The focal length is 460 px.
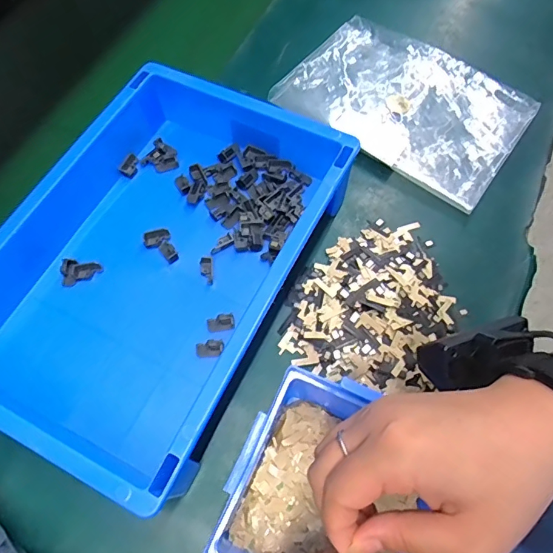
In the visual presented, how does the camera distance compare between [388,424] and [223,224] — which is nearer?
[388,424]

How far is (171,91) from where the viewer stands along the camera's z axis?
41.9cm

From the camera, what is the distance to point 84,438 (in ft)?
1.067

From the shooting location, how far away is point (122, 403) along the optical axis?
33.7 centimetres

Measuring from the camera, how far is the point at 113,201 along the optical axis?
411 millimetres

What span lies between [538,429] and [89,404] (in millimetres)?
288

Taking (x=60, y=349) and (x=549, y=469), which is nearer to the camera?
(x=549, y=469)

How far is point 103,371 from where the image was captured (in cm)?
34.7

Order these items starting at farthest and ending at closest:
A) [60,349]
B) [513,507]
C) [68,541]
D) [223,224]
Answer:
1. [223,224]
2. [60,349]
3. [68,541]
4. [513,507]

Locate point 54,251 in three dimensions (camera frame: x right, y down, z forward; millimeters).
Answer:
(-190, -21, 392)

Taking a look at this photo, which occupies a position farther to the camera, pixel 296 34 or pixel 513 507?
pixel 296 34

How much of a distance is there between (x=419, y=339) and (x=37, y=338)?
0.301 m

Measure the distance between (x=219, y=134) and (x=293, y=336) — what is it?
20.7 cm

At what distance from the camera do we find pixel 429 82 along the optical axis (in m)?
0.484

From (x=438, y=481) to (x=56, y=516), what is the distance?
0.884 ft

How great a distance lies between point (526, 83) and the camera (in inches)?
21.50

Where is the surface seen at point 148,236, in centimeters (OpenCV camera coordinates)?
(-10.9, -3.4, 38.9)

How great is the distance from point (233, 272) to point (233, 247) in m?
0.023

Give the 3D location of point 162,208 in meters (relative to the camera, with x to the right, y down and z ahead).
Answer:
(-0.101, -0.061, 0.406)

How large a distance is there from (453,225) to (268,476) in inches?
10.81

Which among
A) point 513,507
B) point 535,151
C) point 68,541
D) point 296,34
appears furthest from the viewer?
point 296,34

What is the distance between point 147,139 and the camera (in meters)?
0.436

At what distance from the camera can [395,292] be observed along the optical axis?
37.5cm
